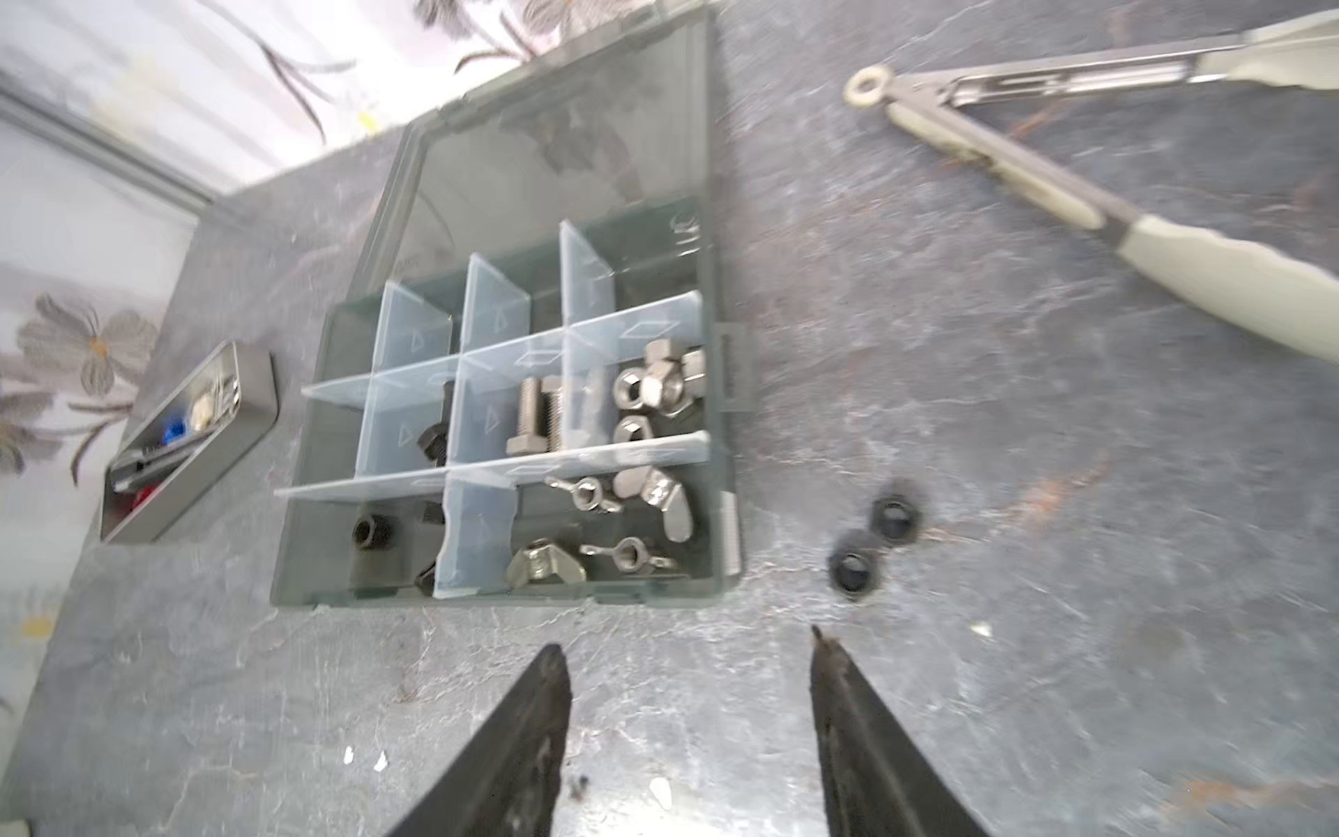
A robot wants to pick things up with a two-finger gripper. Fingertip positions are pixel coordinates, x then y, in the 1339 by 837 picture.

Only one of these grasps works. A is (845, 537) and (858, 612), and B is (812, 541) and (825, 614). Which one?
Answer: A

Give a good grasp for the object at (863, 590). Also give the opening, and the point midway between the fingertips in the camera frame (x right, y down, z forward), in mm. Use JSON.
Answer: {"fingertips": [[854, 505], [856, 647]], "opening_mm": 58, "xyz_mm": [78, 74, 218]}

